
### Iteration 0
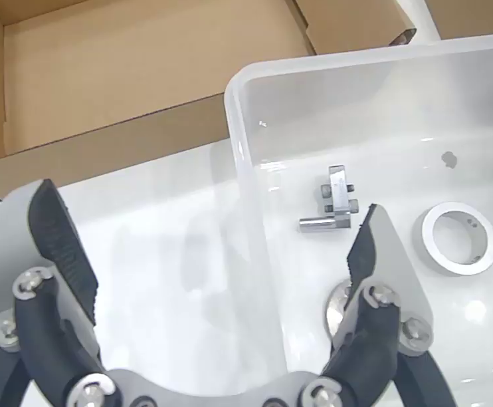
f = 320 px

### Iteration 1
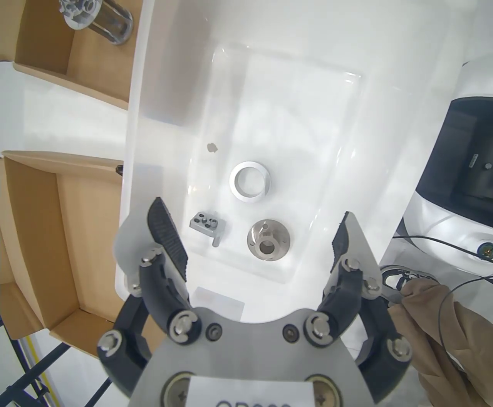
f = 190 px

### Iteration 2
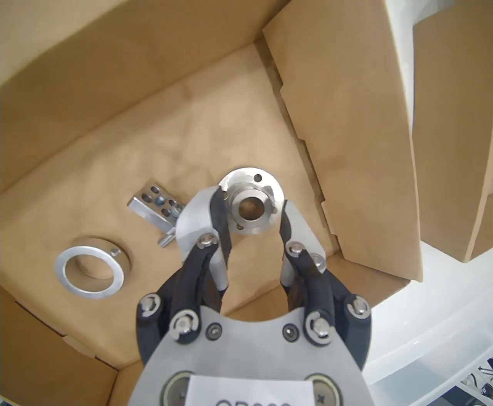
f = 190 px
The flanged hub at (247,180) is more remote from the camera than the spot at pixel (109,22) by 0.08 m.
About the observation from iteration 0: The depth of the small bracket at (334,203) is 0.23 m.
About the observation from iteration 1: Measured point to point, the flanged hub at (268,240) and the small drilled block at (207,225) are 0.08 m apart.
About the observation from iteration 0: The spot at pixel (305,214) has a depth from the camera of 0.24 m.
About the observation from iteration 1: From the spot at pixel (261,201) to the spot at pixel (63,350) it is 0.57 m.
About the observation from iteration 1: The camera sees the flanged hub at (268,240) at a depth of 0.23 m.
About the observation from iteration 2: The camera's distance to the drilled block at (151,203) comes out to 0.13 m.
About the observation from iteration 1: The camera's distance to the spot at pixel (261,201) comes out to 0.23 m.
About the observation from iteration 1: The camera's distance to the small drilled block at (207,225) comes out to 0.24 m.
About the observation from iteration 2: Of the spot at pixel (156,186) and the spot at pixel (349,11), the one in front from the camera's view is the spot at pixel (349,11).
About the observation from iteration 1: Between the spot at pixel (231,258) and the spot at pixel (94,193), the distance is 0.24 m.
